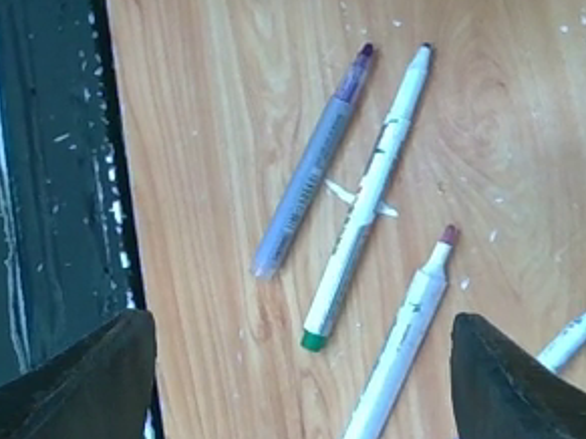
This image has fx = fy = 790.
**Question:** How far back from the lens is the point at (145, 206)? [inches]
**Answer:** Close to 14 in.

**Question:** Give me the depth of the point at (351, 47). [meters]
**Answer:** I'd say 0.33 m.

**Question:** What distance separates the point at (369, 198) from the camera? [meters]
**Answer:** The depth is 0.31 m.

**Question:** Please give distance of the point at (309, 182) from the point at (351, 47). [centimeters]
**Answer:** Around 6 cm, point to point.

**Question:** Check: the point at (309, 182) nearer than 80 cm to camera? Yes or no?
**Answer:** Yes.

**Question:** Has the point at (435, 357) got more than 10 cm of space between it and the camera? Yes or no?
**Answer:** Yes.

